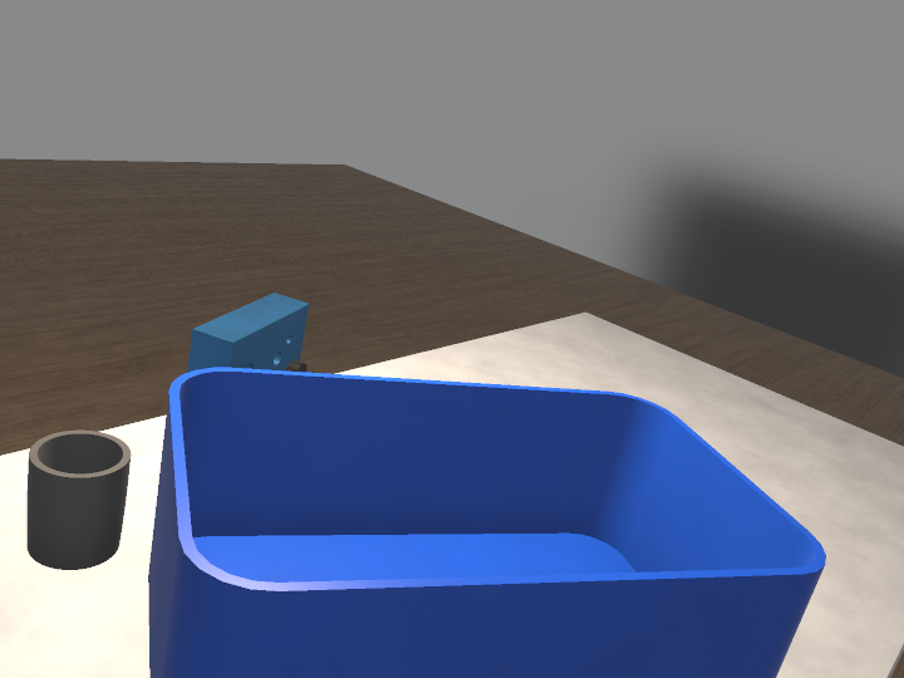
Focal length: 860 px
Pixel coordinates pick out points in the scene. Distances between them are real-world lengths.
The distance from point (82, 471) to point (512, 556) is 0.32 meters.
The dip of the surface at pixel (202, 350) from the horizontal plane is 90 degrees.
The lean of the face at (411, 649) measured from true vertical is 0 degrees.
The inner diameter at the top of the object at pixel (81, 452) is 0.05 meters.
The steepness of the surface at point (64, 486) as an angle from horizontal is 90 degrees.
